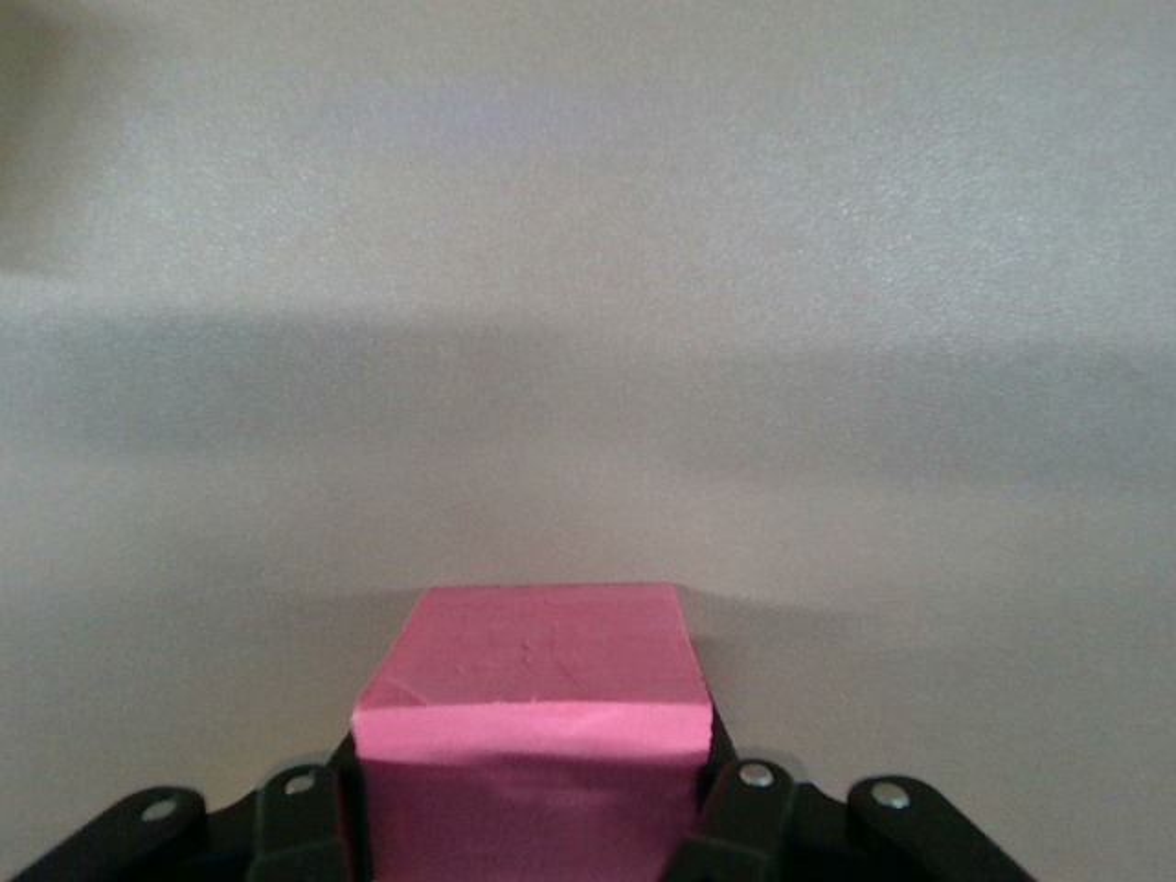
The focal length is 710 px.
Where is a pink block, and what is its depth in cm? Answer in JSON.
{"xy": [533, 717], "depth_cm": 10.8}
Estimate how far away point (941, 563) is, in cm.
16.7
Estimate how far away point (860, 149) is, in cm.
15.1
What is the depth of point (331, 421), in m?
0.16
